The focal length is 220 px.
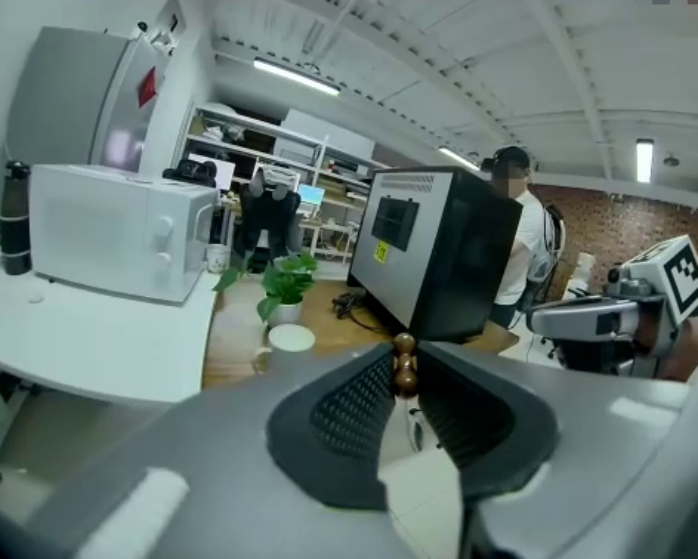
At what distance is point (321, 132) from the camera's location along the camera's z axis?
385.4 cm

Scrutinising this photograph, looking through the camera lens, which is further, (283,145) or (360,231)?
(283,145)

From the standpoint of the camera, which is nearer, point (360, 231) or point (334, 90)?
point (360, 231)

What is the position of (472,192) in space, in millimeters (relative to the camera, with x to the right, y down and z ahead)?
(286, -199, 442)

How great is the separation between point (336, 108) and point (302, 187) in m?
2.040

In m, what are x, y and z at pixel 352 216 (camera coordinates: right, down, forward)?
(0.048, -1.143, 3.988)

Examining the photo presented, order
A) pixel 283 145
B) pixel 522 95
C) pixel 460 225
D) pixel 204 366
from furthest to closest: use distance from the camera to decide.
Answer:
pixel 283 145
pixel 522 95
pixel 460 225
pixel 204 366

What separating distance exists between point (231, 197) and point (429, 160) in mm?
4087

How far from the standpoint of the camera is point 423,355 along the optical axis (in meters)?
0.103

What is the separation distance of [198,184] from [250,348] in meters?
2.039

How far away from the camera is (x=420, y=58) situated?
1676 mm

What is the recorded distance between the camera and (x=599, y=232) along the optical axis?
212.9 centimetres

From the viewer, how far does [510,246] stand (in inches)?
22.74

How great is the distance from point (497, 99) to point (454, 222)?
301.3 cm

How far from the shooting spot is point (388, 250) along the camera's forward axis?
64.2 cm

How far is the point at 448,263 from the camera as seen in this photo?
49.7 cm

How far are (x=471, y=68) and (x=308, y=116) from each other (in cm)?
313.7

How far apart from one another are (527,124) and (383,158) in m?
2.912

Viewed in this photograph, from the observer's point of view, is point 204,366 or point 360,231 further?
point 360,231

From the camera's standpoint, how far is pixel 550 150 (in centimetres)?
232.5

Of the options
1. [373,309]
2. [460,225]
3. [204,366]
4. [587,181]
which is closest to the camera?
[204,366]

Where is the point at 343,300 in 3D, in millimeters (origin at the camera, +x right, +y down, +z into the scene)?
(-17, 68, 715)

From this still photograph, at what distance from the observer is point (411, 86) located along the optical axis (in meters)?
2.300
